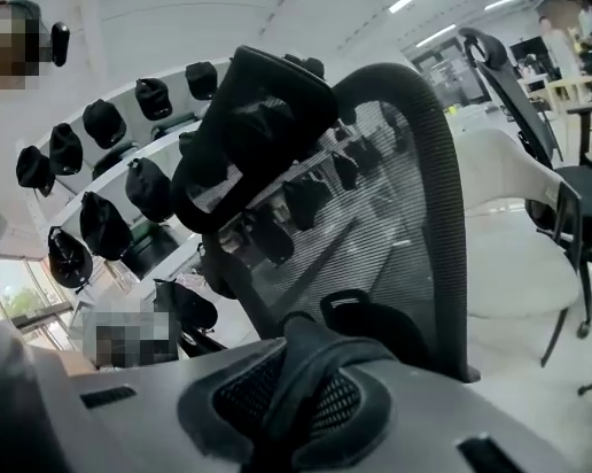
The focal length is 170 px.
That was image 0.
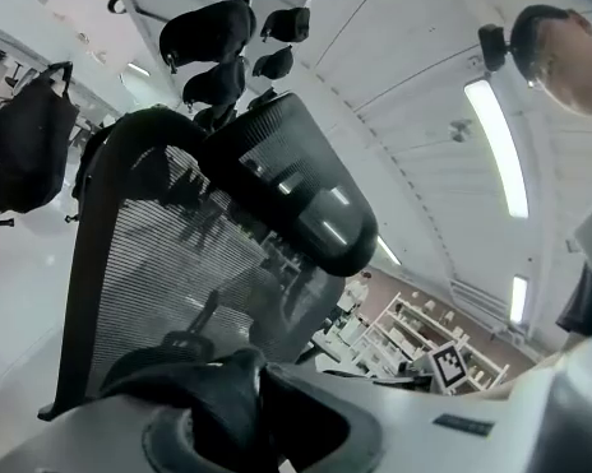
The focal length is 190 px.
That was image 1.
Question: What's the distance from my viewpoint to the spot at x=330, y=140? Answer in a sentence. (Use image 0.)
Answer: It's about 21.0 centimetres away.

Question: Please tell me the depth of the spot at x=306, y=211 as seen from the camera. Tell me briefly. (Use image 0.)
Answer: Looks like 26.1 centimetres.

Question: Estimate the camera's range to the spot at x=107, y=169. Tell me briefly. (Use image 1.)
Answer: Somewhere near 14.2 centimetres.

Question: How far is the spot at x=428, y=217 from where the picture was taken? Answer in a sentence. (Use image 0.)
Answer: It's 16.7 centimetres away.

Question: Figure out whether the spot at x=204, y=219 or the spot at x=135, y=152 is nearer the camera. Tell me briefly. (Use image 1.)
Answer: Should be the spot at x=135, y=152.

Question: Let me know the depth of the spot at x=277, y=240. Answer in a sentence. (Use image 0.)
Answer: Its depth is about 31.0 centimetres.

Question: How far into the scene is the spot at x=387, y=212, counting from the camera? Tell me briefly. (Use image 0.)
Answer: 19.5 centimetres from the camera.

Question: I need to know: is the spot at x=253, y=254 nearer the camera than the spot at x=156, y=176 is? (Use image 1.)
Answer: no

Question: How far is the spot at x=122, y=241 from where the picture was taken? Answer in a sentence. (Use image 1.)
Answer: The depth is 16.4 centimetres.

